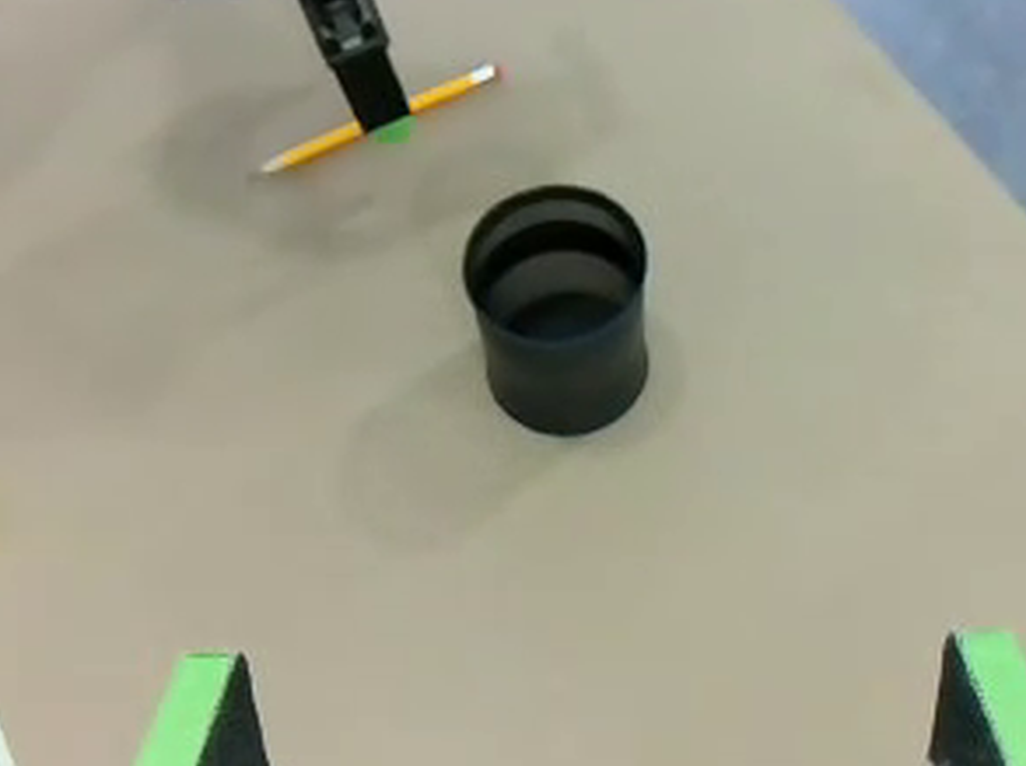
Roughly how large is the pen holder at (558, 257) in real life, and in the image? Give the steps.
Physical size ≈ 12.1 cm
Edges: (555, 187), (555, 435)
Apparent size = 435 - 187 = 248 px
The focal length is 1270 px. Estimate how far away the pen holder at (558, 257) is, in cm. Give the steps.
Depth = focal length · physical size / apparent size = 1270 · 12.1 / 248 = 62.0 cm
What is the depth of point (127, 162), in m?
0.725
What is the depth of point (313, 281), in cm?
67.7
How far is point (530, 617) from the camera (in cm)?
58.0
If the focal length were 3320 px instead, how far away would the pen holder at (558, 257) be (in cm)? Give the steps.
Depth = focal length · physical size / apparent size = 3320 · 12.1 / 248 = 162.0 cm
